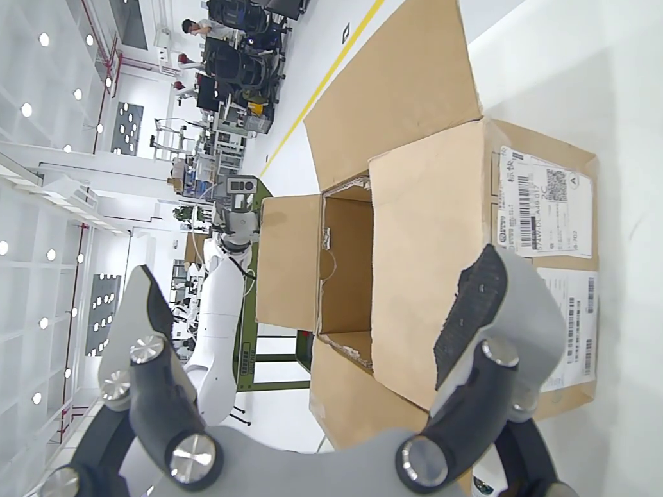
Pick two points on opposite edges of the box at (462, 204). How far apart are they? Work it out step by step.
Actual size ≈ 45.4 cm
Edges: (262, 209), (594, 201)
Size in the image = √((594 − 262)² + (209 − 201)²) = 332 px
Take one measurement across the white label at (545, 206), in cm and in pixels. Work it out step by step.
Actual size ≈ 7.6 cm
Edges: (544, 255), (546, 161)
Size in the image = √((546 − 544)² + (255 − 161)²) = 94 px
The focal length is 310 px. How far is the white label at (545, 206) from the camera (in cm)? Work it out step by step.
Depth = focal length × actual size ÷ size in the image = 310 × 7.6 ÷ 94 = 25.1 cm
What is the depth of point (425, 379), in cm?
25.3
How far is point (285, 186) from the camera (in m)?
3.288
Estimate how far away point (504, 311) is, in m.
0.078
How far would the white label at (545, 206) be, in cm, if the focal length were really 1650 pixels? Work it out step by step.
Depth = focal length × actual size ÷ size in the image = 1650 × 7.6 ÷ 94 = 133.4 cm
